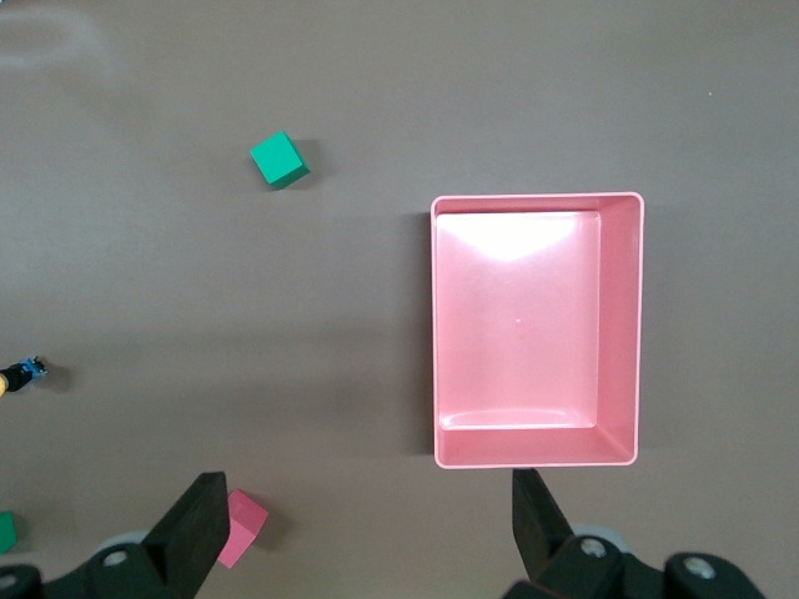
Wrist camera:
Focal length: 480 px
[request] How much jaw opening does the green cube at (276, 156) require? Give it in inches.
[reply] ~1.9 in
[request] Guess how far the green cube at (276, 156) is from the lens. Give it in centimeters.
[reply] ~59.0 cm
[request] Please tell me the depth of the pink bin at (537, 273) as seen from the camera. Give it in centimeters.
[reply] ~64.9 cm
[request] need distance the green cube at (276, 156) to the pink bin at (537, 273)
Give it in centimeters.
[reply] ~36.9 cm
